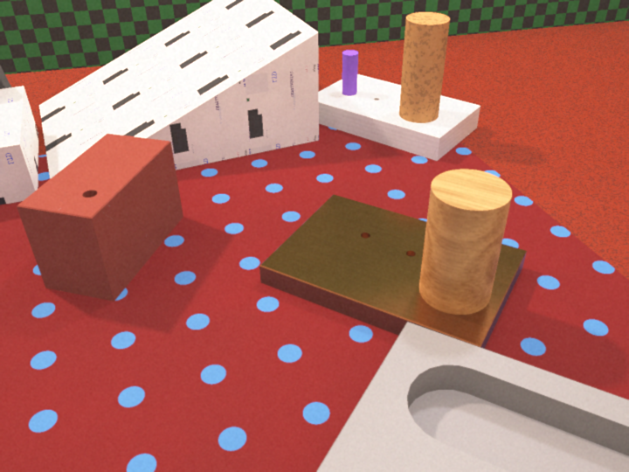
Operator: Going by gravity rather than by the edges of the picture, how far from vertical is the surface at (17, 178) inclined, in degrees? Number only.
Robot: 0
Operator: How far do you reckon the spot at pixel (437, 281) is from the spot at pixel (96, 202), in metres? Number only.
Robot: 0.16
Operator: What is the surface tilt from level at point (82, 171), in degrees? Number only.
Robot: 0
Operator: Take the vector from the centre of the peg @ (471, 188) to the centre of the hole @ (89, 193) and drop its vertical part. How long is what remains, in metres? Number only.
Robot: 0.17
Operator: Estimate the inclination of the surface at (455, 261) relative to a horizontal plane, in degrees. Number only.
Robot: 90
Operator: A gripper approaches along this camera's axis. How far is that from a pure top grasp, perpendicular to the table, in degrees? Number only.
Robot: 54
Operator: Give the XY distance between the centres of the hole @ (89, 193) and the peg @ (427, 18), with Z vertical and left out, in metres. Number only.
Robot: 0.24
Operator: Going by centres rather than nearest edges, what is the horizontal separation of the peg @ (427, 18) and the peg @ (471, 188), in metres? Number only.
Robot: 0.18
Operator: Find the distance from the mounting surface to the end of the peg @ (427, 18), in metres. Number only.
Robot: 0.07
